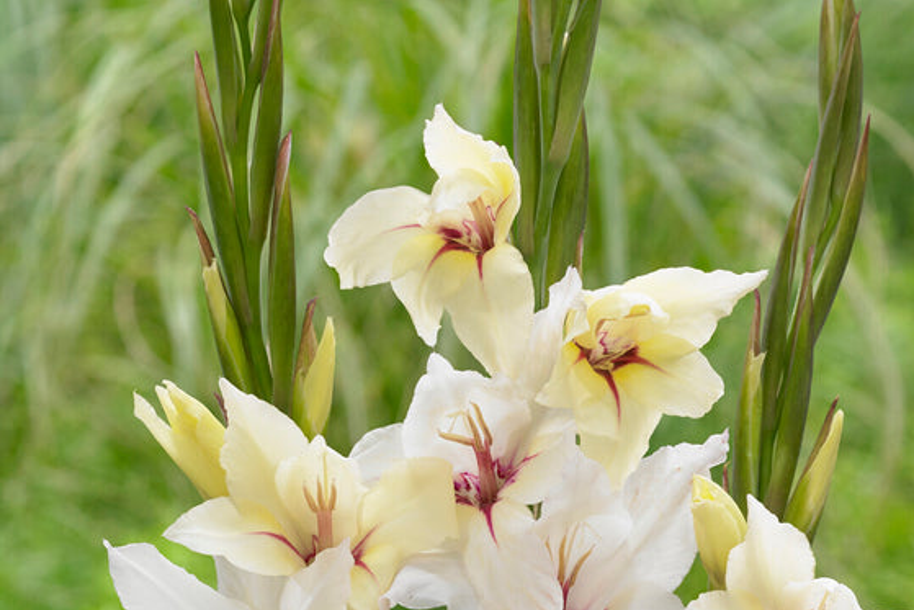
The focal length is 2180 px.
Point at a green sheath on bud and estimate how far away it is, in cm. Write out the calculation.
Pixel: (816, 475)
Opposite edges: (800, 529), (836, 403)
Size in the image = √((836 − 800)² + (529 − 403)²) = 131 px
Physical size ≈ 3.9 cm
Distance = focal length × physical size / size in the image = 2180 × 3.9 / 131 = 64.9 cm
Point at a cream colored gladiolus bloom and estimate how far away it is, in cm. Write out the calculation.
Pixel: (318, 520)
Opposite edges: (223, 445), (393, 576)
Size in the image = √((393 − 223)² + (576 − 445)²) = 215 px
Physical size ≈ 5.9 cm
Distance = focal length × physical size / size in the image = 2180 × 5.9 / 215 = 59.8 cm
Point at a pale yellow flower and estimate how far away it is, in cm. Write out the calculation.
Pixel: (638, 355)
Opposite edges: (579, 435), (716, 270)
Size in the image = √((716 − 579)² + (435 − 270)²) = 214 px
Physical size ≈ 6.2 cm
Distance = focal length × physical size / size in the image = 2180 × 6.2 / 214 = 63.2 cm
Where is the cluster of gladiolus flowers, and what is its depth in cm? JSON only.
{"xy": [546, 605], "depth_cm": 60.5}
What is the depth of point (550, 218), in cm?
65.0
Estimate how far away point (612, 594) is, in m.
0.646
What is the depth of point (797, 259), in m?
0.652
